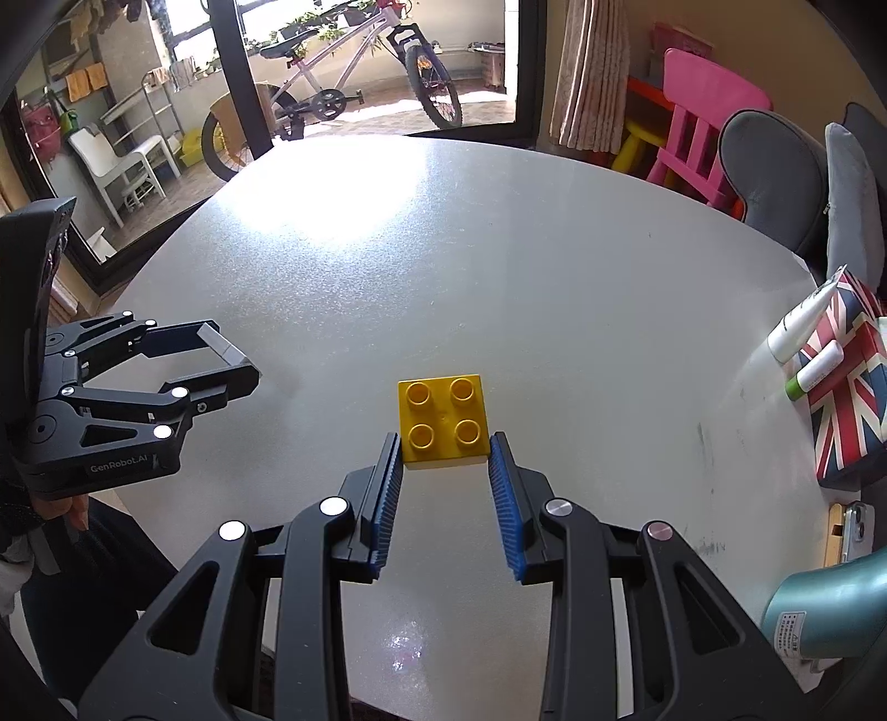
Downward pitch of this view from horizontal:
58°
